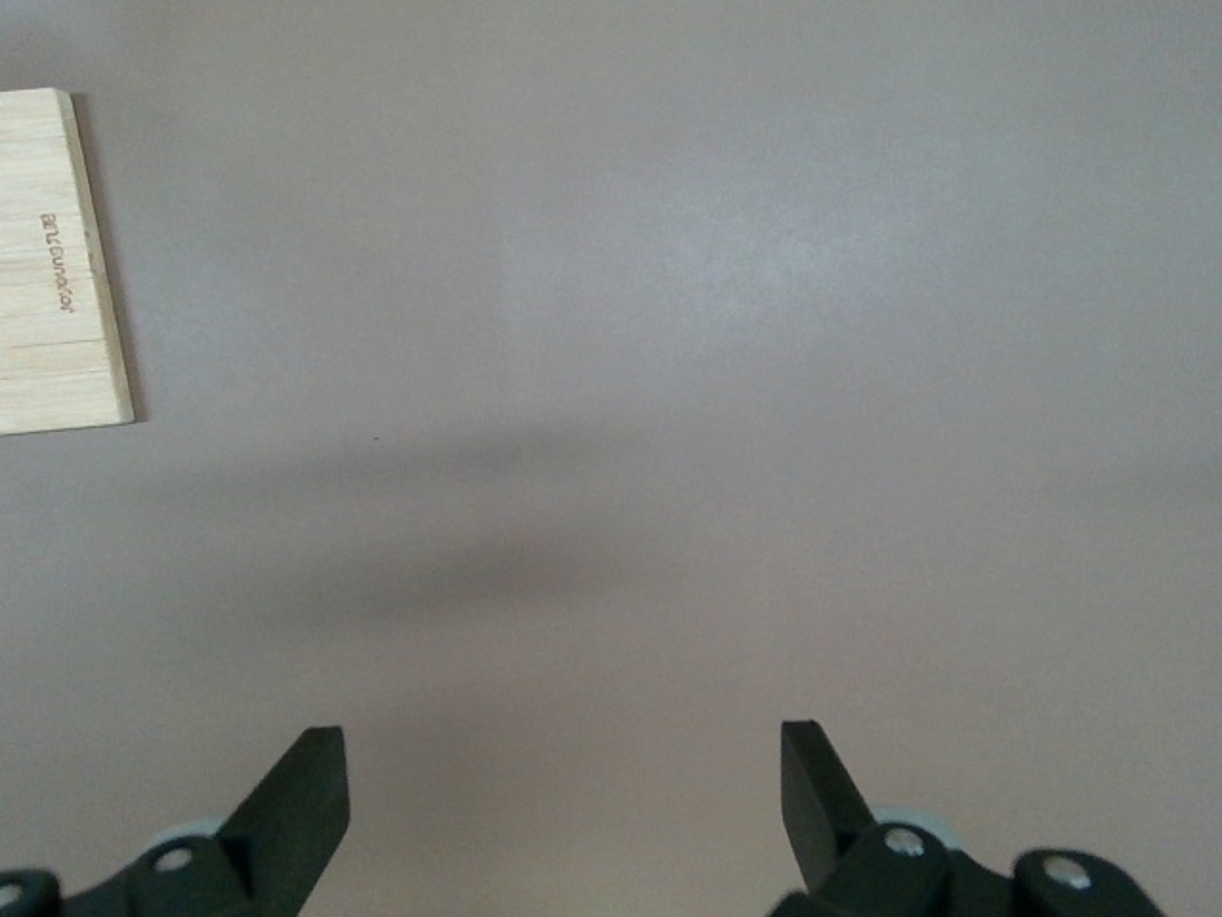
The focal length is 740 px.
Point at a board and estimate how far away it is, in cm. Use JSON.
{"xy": [62, 354], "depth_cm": 53.3}
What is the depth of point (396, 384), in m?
0.56
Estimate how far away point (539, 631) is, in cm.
59.3
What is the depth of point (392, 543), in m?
0.58
